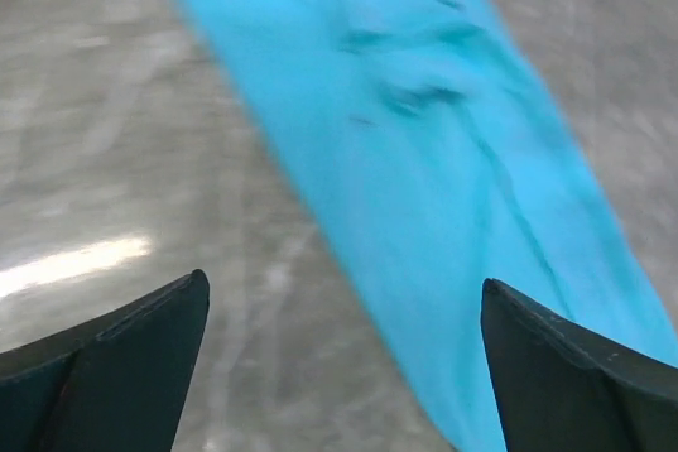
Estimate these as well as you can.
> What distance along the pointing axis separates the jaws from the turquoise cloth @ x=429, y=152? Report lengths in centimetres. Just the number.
19.2
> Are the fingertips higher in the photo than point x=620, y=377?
yes
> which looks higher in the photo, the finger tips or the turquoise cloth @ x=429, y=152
the turquoise cloth @ x=429, y=152
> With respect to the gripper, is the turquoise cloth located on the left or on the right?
right
